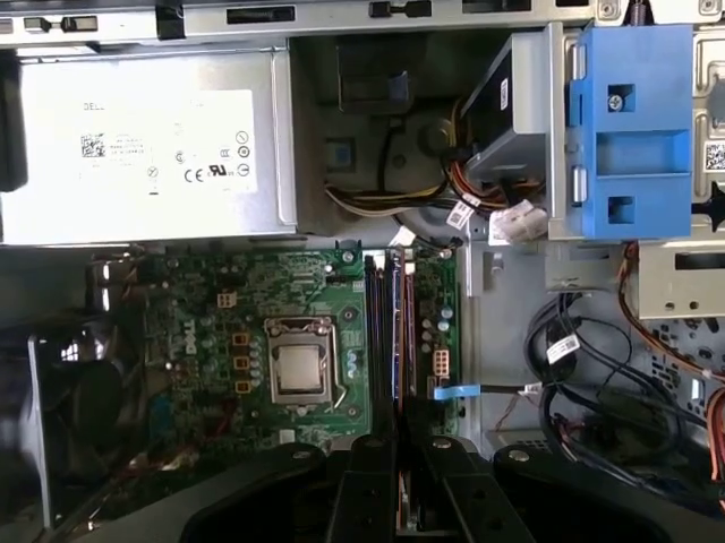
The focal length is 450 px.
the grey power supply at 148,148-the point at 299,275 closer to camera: The grey power supply at 148,148.
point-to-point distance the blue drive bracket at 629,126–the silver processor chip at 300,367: 26 cm.
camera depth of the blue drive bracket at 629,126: 17 cm.
